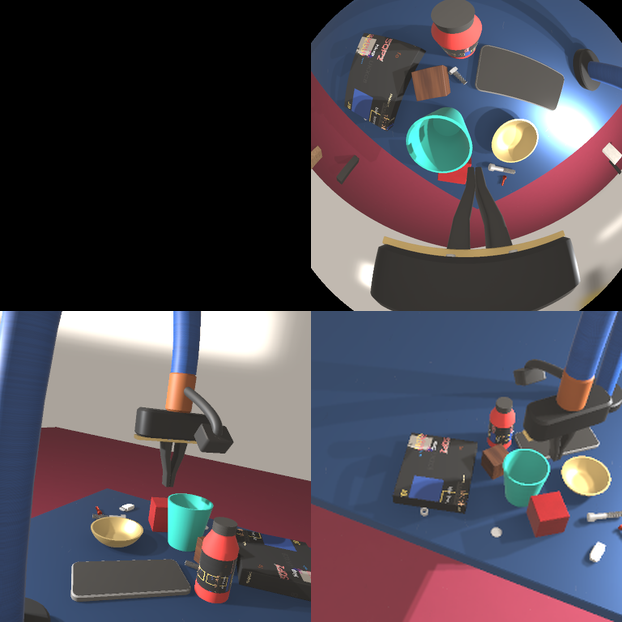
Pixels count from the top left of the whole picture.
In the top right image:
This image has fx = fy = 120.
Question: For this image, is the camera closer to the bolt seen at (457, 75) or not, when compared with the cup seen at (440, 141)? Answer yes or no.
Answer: Yes.

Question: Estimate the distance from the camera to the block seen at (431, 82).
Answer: 0.122 m.

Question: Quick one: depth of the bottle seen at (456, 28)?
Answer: 0.047 m.

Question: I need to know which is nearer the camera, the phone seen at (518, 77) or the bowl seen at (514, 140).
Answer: The phone.

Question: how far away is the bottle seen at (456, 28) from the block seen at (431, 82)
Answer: 0.083 m.

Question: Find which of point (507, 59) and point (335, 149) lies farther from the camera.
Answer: Point (335, 149).

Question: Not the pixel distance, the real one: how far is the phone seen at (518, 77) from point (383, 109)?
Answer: 0.216 m.

